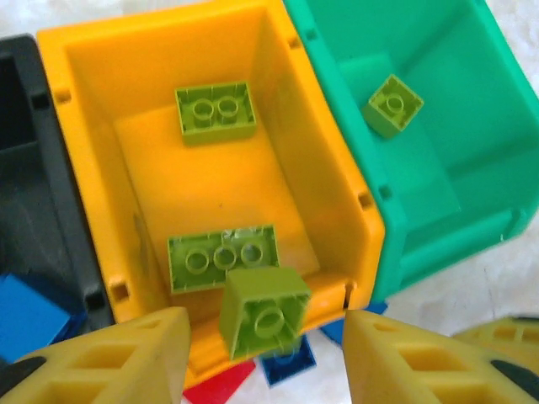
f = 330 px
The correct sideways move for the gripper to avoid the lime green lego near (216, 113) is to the right.
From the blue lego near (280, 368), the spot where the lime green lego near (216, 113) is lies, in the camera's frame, 4 centimetres to the left, 16 centimetres up and 2 centimetres forward.
